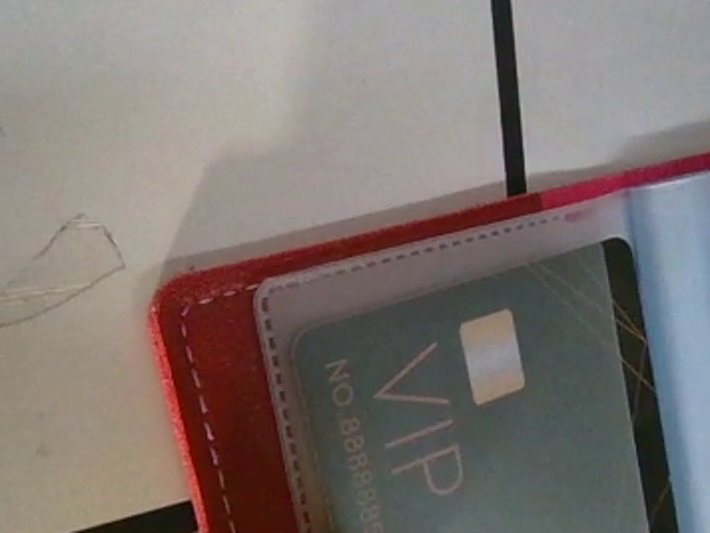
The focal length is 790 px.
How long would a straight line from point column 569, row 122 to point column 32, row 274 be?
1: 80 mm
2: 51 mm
1
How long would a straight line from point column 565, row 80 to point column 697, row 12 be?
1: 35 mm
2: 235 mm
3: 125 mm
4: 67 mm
1
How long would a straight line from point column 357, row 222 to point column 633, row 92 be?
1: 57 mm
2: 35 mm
1
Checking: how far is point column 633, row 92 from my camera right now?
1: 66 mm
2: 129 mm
2
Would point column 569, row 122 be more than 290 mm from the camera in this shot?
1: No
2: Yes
1
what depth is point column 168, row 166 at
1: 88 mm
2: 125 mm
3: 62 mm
1
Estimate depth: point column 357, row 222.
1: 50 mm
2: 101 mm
2
